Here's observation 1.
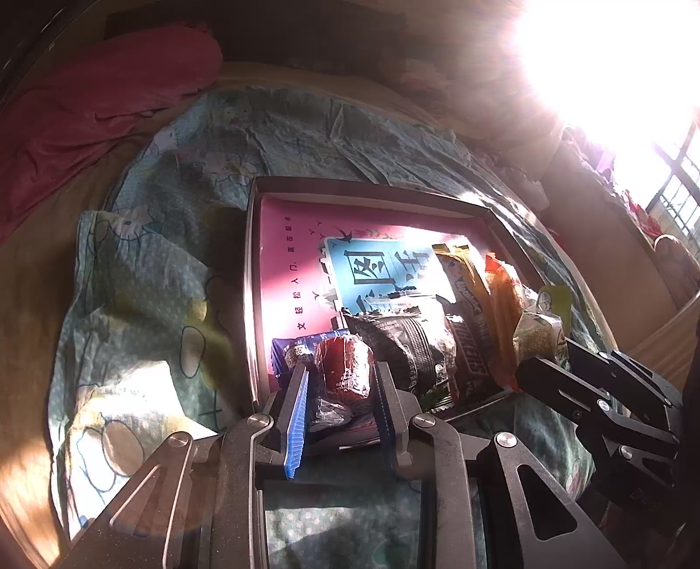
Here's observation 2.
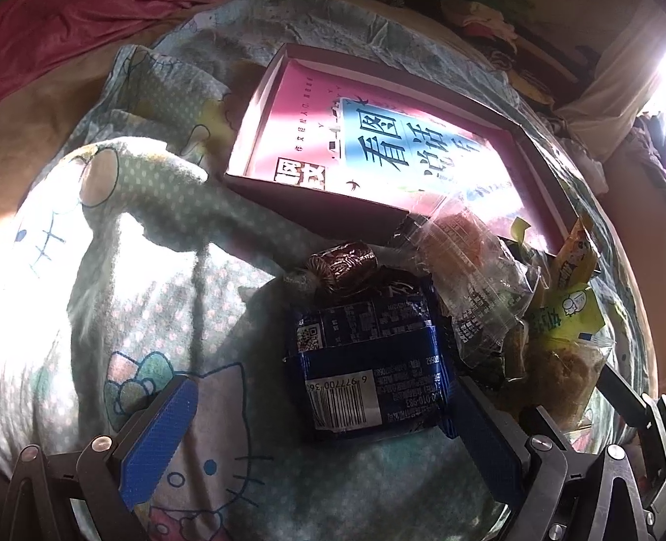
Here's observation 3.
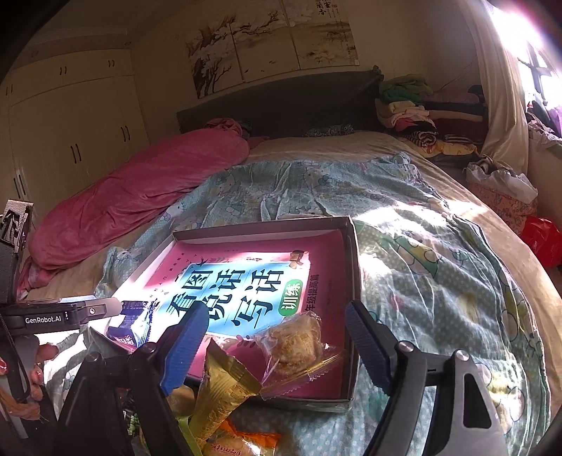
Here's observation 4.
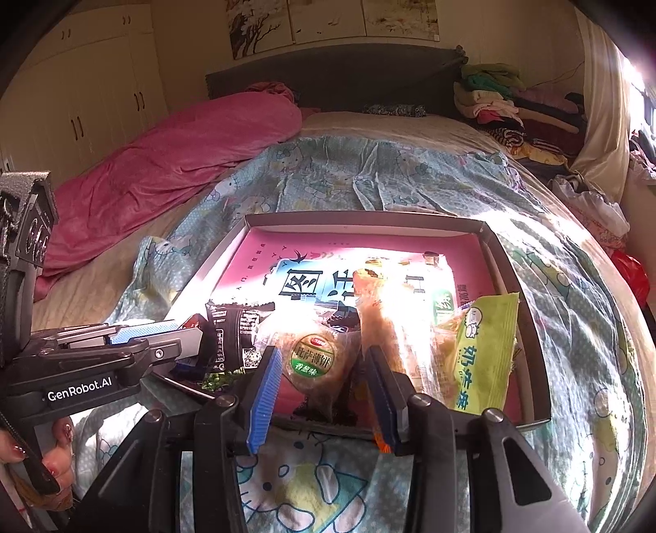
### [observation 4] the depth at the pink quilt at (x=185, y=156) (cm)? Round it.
55cm

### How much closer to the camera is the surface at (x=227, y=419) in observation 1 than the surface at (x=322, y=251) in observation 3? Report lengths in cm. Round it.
14cm

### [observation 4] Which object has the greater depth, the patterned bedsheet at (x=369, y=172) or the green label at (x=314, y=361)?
the patterned bedsheet

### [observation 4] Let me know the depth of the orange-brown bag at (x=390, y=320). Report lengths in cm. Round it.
13cm

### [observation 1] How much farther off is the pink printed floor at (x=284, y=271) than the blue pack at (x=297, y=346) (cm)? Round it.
6cm

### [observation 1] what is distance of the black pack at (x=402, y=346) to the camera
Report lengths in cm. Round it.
13cm

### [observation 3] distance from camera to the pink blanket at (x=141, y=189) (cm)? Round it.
61cm

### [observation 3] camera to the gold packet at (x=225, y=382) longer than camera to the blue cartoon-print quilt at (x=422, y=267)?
no

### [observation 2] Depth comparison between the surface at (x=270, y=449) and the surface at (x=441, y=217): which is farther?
the surface at (x=441, y=217)

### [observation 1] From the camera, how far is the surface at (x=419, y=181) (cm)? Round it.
39cm

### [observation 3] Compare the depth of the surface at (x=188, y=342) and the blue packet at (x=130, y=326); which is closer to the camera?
the surface at (x=188, y=342)

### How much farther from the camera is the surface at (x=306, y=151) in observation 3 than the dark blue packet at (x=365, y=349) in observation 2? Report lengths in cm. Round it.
84cm

